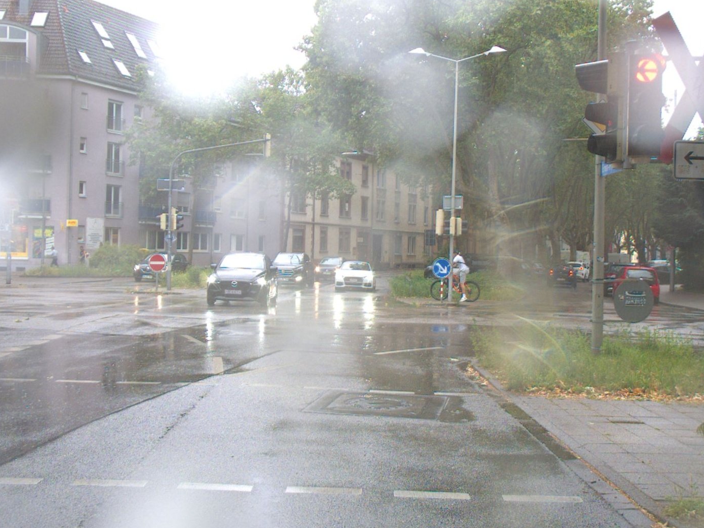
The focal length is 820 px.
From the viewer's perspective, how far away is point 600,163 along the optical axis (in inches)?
288

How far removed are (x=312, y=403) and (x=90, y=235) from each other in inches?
1930

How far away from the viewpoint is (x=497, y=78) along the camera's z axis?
3484cm

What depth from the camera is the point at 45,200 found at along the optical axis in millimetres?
44765

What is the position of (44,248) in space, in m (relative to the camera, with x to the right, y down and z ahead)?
(-16.83, -0.77, 44.87)

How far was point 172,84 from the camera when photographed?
53.1m

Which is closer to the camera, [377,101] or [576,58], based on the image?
[576,58]

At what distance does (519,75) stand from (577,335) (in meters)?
23.7

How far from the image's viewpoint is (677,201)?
41.1 m

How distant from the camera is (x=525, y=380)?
9379 mm

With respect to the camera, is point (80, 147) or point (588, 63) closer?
point (588, 63)

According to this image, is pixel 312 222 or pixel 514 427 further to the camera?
pixel 312 222

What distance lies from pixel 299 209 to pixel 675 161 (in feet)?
225

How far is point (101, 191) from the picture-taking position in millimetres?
54851

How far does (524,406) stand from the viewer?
8.61 metres

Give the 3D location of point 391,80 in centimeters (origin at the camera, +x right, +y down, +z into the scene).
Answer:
(175, -767, 3595)

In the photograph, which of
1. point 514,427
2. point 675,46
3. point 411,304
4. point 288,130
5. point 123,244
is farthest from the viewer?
point 288,130

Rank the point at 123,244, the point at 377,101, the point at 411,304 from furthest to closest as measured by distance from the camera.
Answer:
the point at 123,244, the point at 377,101, the point at 411,304

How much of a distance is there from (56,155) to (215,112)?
10.5 metres

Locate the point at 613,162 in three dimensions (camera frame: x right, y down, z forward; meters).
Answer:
(2.31, -0.86, 7.27)

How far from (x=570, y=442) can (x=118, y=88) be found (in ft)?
175

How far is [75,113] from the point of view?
52.8 m

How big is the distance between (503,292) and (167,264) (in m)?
12.9
